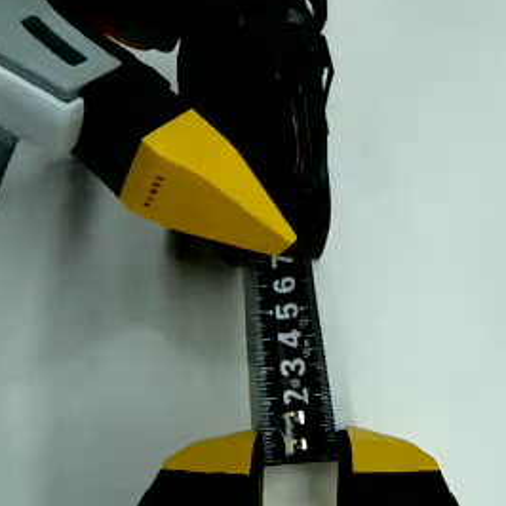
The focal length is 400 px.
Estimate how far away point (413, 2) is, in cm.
24.8
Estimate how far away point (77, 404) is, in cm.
13.3
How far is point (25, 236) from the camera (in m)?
0.175
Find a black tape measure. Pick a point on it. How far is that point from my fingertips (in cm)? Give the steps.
Where the fingertips would meet: pixel (311, 413), depth ~ 12.5 cm
Black tape measure: pixel (293, 413), depth ~ 10.7 cm
Ahead = object depth - fingertip depth = 10.7 - 12.5 = -1.8 cm
Right of the fingertips ~ -0.6 cm
Down from the fingertips ~ -0.9 cm
Total distance = sqrt(ahead**2 + right**2 + down**2) = sqrt((-1.8)**2 + (-0.6)**2 + (-0.9)**2) = 2.1 cm
